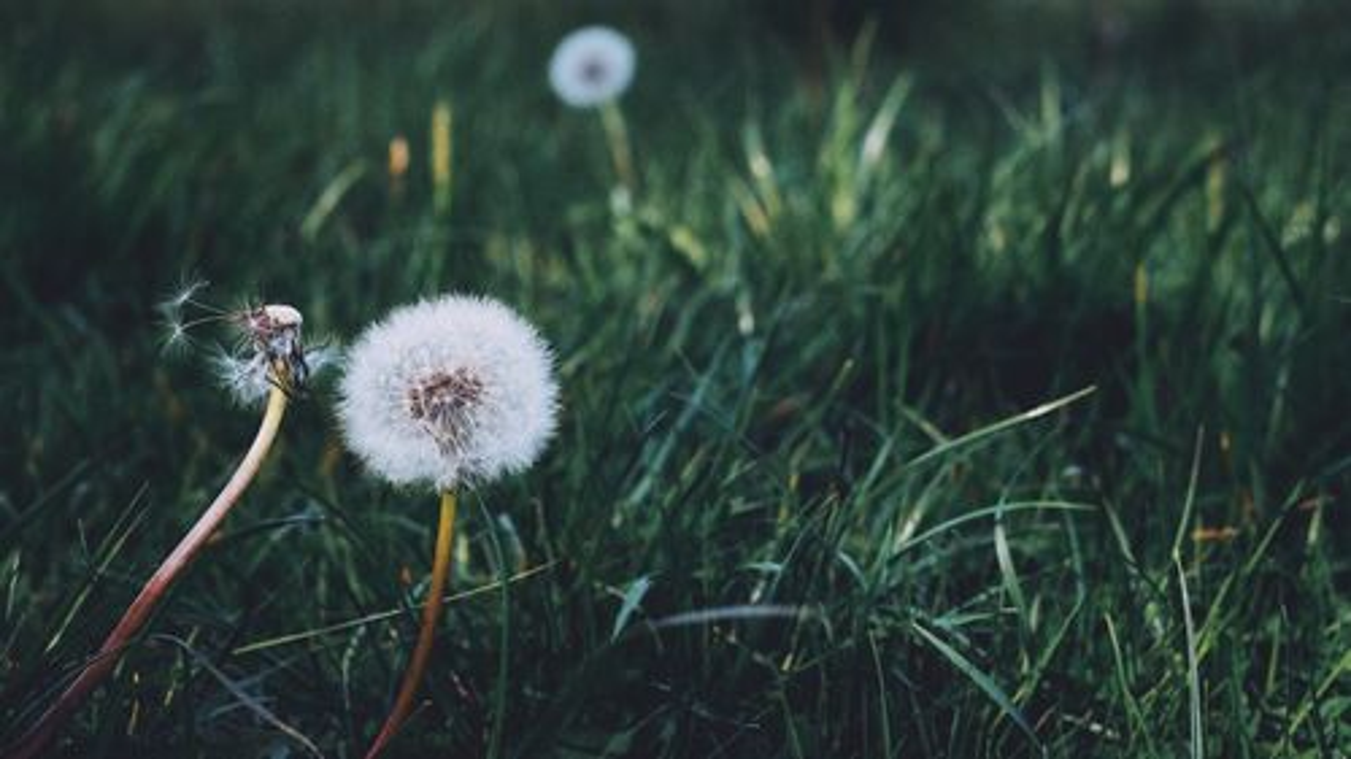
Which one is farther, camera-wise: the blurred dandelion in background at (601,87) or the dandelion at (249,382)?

the blurred dandelion in background

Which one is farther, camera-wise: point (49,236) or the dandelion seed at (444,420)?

point (49,236)

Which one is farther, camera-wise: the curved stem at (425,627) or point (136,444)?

point (136,444)

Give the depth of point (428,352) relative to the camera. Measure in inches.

about 18 in

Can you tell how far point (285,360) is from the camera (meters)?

about 0.45 m

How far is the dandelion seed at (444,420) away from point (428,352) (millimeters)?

about 16 mm

